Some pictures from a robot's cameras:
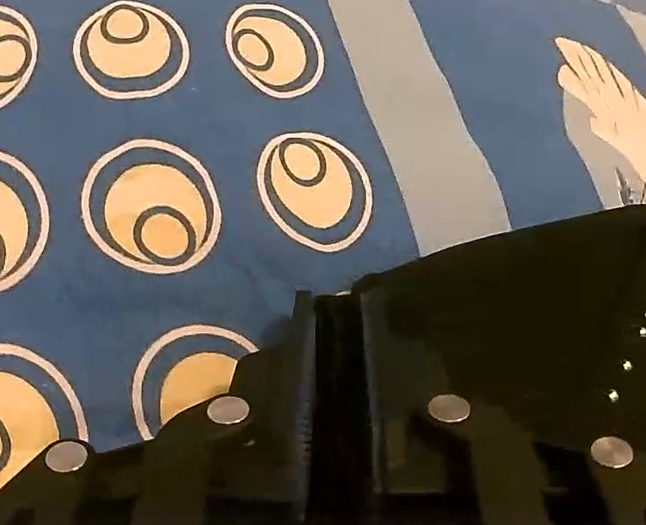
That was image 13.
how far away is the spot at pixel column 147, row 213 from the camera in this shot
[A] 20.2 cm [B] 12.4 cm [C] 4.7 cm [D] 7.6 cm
[B]
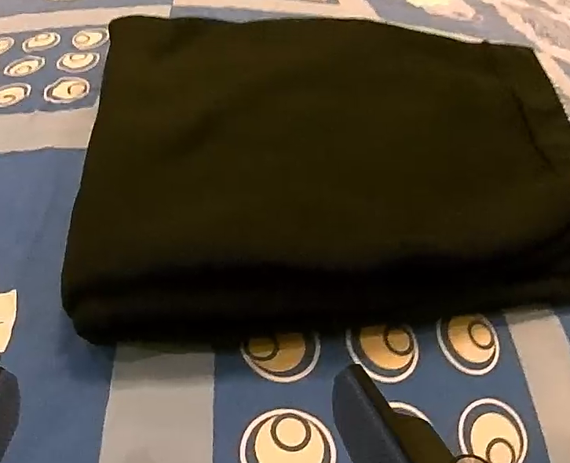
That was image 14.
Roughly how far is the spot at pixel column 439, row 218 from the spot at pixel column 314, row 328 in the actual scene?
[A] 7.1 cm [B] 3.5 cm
[A]
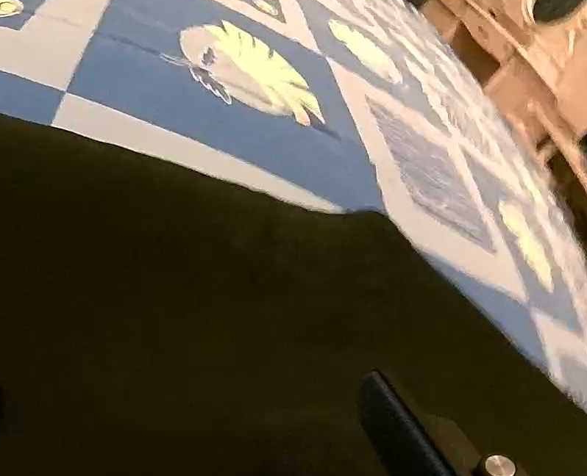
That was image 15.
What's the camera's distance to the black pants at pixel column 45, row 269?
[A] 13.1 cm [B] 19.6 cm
[A]
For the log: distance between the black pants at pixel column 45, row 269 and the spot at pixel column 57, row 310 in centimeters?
1.5 cm.
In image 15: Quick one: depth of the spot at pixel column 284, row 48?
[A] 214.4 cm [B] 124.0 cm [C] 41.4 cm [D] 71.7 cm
[C]
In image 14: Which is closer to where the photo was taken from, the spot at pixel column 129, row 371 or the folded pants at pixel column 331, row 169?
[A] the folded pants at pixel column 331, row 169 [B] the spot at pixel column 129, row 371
[B]
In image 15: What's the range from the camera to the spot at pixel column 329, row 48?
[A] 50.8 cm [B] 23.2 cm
[A]
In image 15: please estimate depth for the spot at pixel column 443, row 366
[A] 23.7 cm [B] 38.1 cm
[A]
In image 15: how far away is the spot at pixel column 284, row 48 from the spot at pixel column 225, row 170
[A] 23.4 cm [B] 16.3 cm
[A]
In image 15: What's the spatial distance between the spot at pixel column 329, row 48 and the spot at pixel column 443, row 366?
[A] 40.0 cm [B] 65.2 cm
[A]
